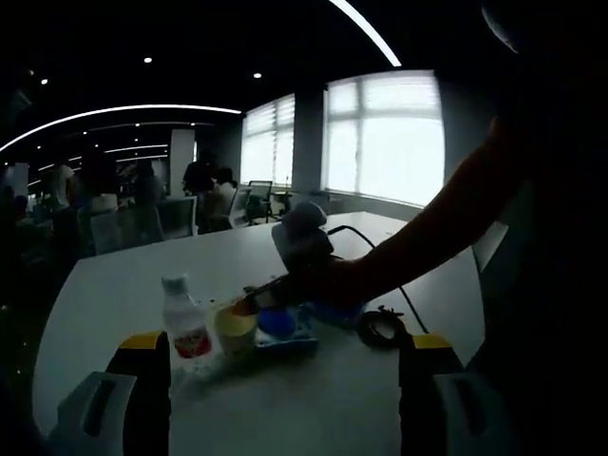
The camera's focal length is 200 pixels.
By my estimate, the bottle at pixel (185, 323) is 8.0in from the camera.
Of the pair the cup at pixel (235, 331) and the blue packet at pixel (285, 328), the one farther out is the blue packet.
A straight line from the bottle at pixel (185, 323) to the point at (427, 112) would be 104.0in long.
In camera coordinates, the point at (218, 405) has a depth of 7.8in.
In this image, the depth of the point at (176, 388) is roughly 8.1in.
As the crow flies, the blue packet at pixel (285, 328) to the point at (176, 388) is 9.2in.
